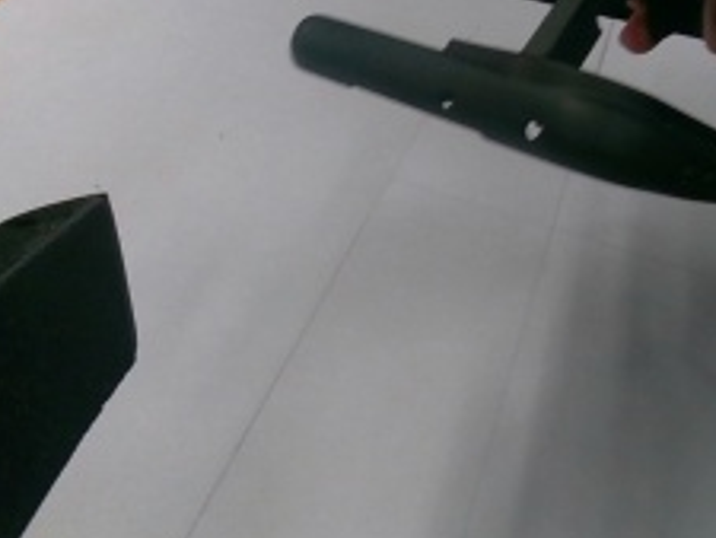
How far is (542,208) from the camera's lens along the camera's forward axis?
0.37 m

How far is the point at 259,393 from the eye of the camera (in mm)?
290

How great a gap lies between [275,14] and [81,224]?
0.45m

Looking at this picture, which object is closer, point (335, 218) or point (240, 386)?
point (240, 386)

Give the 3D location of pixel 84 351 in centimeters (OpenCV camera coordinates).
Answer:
(-3.1, 0.9, 8.2)

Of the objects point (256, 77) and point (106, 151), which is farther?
point (256, 77)

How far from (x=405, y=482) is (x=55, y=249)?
0.21 meters

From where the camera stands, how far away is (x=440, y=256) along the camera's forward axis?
1.133 feet

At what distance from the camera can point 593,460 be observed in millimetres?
272

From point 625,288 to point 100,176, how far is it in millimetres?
276

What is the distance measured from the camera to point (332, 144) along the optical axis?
402 millimetres

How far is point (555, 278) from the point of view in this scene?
1.109 ft

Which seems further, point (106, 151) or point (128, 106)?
point (128, 106)

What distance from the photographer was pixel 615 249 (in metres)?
0.35

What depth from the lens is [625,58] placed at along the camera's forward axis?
47.9 cm

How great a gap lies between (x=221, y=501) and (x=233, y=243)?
132 mm

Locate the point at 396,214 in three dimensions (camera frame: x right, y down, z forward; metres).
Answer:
(0.021, -0.028, 0.364)

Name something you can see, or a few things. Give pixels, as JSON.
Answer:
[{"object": "case", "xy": [520, 100]}]
